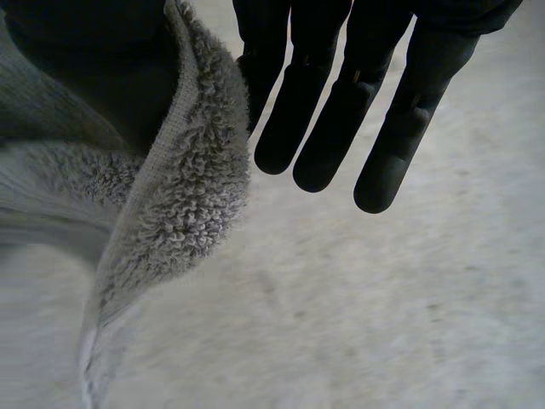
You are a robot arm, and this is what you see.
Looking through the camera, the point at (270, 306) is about 0.474 meters away.
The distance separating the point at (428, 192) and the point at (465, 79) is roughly 0.240 meters.
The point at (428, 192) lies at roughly 0.577 meters from the camera.
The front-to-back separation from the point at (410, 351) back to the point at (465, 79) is 0.093 meters.
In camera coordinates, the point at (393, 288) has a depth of 0.539 meters.
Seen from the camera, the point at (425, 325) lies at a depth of 0.548 meters.
